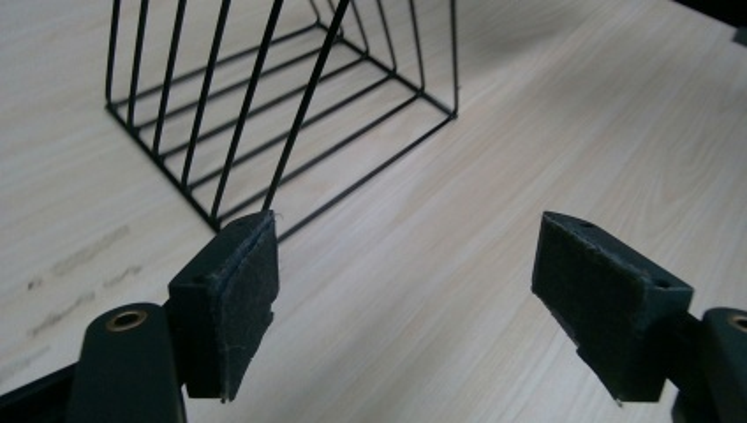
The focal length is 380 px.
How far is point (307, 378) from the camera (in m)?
0.182
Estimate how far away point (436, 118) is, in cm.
29.8
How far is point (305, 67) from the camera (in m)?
0.315
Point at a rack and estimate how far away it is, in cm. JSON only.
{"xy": [344, 60], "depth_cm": 32.7}
